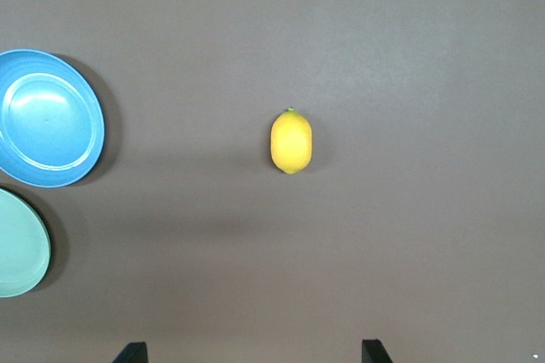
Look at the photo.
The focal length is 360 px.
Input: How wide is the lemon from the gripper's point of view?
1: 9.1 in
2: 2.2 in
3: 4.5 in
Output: 2
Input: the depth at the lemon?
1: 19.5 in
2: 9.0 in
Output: 1
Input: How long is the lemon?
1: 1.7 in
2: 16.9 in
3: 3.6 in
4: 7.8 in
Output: 3
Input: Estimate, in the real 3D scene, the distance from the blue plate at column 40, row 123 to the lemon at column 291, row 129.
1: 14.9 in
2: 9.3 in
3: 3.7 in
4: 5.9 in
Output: 1
